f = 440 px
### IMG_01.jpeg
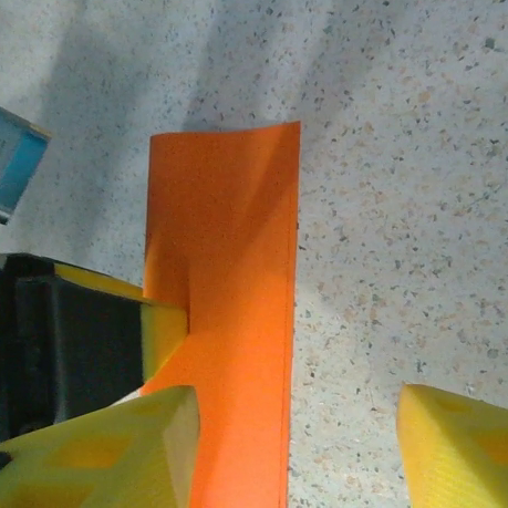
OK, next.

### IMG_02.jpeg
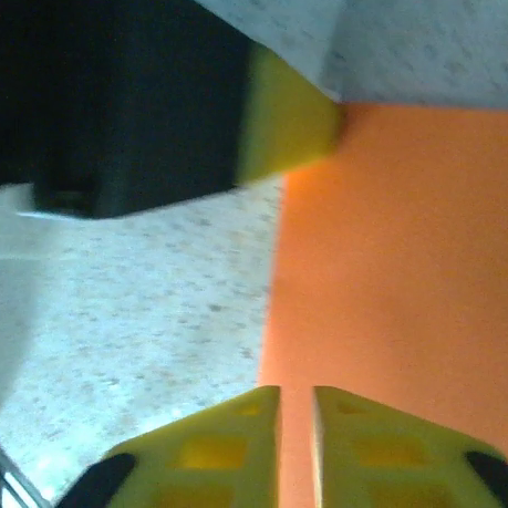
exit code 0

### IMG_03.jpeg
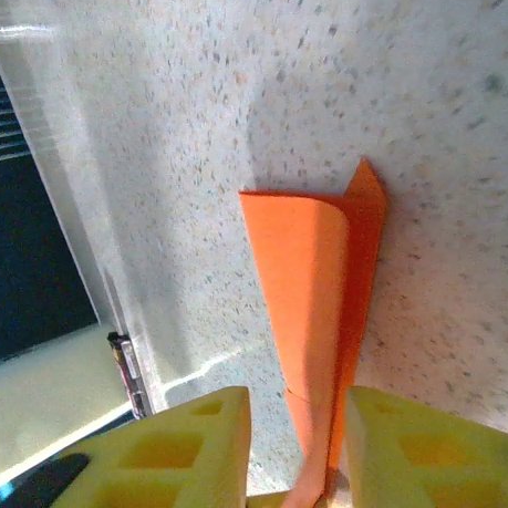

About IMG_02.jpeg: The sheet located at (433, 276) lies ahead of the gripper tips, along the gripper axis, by 0.046 meters.
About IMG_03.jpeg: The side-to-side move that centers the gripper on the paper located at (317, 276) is 0.008 meters to the right.
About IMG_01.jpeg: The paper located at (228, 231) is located 0.134 meters from the end effector's fingertips.
